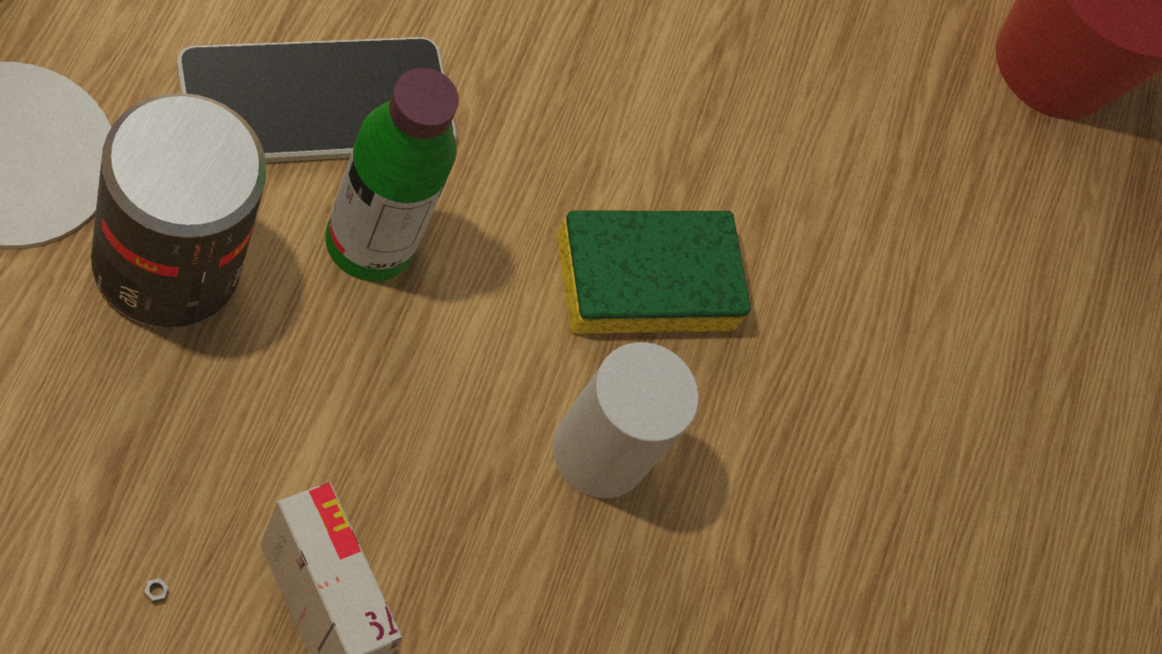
- Which is the far one, the can at [175, 209] or the phone at [304, 88]? Tell me briefly.
- Probably the phone.
- How much distance separates the camera from the sponge at [652, 272], in m? Tell me briefly.
- The camera is 1.033 m from the sponge at [652, 272].
- What is the distance between the camera and the spot at pixel [135, 89], in m? Tell me briefly.
- Roughly 1.024 m from the viewpoint.
- How far would I have to move to get from the sponge at [652, 272] to the can at [175, 209] in a straight line, in m? Tell me briefly.
- I'd say 0.268 m.
